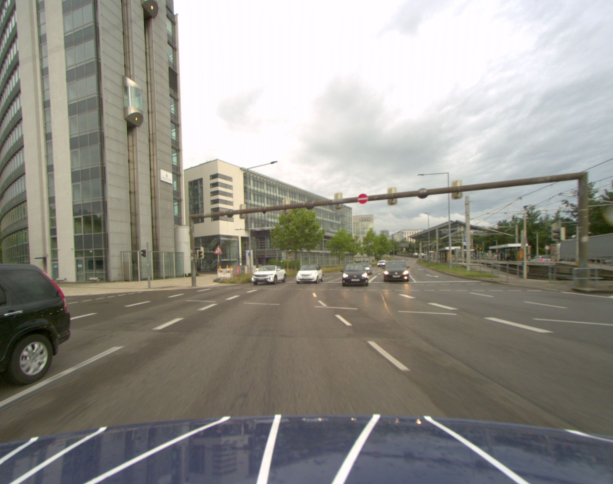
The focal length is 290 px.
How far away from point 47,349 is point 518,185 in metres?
18.7

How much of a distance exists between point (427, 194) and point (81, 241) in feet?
105

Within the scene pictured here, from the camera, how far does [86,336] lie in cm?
648

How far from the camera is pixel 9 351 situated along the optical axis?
320 centimetres

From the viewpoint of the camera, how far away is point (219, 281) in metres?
25.7

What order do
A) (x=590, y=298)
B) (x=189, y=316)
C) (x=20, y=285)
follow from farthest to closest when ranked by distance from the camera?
(x=590, y=298) → (x=189, y=316) → (x=20, y=285)

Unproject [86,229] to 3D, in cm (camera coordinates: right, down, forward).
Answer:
(-2425, -133, 3001)

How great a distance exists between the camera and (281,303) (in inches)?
463

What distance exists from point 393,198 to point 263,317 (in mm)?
11269

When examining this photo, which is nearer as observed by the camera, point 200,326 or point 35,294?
point 35,294

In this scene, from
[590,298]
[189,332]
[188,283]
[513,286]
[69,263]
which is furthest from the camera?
[69,263]

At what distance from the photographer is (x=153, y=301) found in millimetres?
13116

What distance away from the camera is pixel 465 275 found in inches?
950

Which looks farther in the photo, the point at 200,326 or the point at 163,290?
the point at 163,290

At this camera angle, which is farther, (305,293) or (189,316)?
(305,293)

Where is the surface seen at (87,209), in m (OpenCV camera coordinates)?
(-22.43, -3.29, 28.14)

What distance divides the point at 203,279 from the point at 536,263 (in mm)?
41459

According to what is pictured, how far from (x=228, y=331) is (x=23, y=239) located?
4539 cm

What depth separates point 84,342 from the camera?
611 cm

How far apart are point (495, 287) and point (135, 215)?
32790mm

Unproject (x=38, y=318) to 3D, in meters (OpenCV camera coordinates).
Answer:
(-3.90, 1.10, 3.78)

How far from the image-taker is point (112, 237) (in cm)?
2676

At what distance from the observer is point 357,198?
17.6 metres
